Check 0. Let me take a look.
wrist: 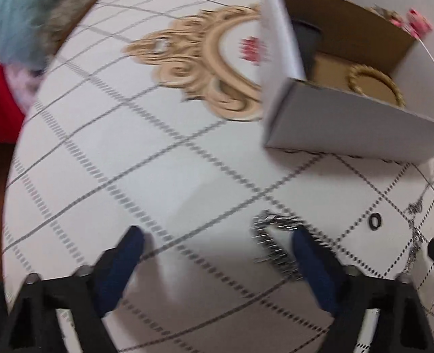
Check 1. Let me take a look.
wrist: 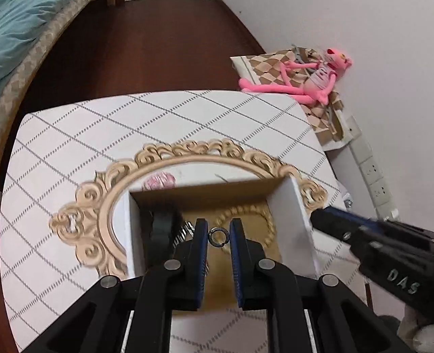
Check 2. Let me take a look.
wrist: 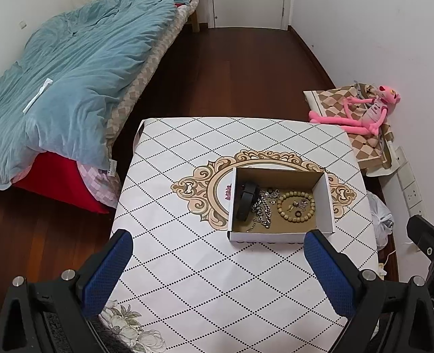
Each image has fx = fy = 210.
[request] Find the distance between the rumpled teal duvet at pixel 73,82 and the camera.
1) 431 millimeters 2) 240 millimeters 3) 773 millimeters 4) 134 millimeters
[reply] 1
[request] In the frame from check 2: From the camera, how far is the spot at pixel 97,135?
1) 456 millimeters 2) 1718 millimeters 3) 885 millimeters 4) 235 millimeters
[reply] 1
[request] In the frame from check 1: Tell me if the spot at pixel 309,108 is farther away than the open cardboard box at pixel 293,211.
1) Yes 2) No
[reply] 1
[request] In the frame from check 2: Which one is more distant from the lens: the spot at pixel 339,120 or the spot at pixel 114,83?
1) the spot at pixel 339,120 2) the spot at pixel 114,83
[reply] 1
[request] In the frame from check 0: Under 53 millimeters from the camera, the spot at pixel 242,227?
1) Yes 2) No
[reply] 2
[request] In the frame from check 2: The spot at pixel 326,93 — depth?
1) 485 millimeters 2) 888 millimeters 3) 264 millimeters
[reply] 2
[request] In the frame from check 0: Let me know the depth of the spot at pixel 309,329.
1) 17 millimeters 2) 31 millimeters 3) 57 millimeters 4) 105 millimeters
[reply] 4
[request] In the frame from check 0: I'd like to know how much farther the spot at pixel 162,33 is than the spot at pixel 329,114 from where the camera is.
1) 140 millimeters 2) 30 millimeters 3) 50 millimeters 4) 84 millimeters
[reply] 4
